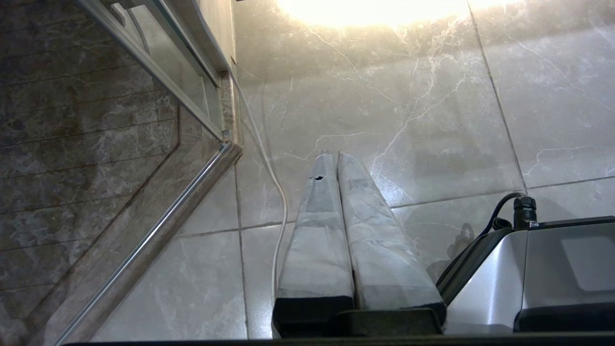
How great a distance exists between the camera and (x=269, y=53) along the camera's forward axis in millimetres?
736

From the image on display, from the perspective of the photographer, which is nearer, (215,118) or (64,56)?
(215,118)

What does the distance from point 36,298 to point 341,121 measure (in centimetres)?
70.0

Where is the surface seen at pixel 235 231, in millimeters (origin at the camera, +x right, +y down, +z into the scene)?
(-134, 99, 625)

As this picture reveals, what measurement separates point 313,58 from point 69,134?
0.57 metres

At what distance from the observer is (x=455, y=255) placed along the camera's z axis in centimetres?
58.5

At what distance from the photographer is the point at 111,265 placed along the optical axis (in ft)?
1.96

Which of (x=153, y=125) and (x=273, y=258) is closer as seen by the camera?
(x=273, y=258)

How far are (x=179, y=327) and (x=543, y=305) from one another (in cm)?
57.0

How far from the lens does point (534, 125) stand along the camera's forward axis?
2.078 ft

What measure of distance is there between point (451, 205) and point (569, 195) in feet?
0.75

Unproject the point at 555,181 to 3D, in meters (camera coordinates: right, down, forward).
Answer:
(0.501, -0.001, 0.604)

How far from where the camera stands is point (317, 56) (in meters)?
0.72

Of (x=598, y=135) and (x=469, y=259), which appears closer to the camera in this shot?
(x=469, y=259)

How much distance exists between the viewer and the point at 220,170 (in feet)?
2.13

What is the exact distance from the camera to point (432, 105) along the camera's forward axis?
0.67m

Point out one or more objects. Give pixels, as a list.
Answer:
- glass shower door rail (154, 230)
- white cable (285, 205)

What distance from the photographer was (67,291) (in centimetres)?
60.6
